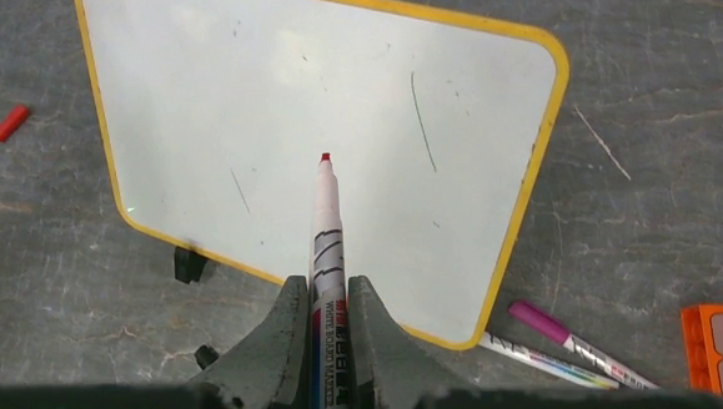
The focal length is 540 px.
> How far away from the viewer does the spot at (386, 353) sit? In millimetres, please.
88 mm
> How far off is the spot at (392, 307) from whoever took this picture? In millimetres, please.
362 mm
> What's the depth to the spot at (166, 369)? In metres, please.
0.414 m
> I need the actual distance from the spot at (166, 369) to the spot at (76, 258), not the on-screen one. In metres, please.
0.133 m
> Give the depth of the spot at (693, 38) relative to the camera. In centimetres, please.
41.6 cm
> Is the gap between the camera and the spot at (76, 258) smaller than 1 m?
yes
